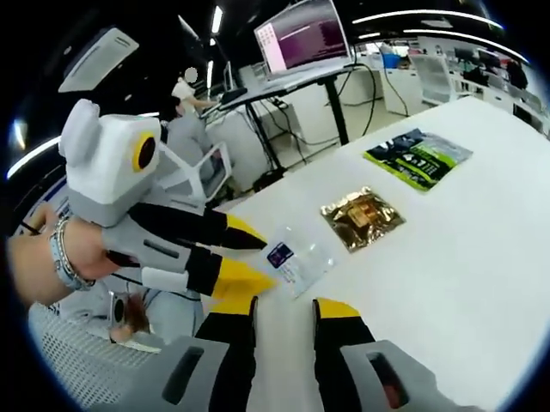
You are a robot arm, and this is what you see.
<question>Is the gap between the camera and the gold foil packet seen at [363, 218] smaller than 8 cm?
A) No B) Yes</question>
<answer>A</answer>
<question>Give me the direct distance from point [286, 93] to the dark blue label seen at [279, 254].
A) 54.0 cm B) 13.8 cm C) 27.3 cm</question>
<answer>C</answer>
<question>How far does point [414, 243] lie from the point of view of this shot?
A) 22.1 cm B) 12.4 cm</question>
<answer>B</answer>
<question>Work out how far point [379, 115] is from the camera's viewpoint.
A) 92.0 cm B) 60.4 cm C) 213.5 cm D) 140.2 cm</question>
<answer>C</answer>
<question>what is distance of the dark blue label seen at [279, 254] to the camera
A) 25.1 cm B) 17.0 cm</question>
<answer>B</answer>
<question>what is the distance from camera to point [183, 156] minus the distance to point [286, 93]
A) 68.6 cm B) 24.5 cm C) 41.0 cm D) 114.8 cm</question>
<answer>A</answer>
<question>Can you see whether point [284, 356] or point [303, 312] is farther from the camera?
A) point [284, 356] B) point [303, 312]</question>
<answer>B</answer>
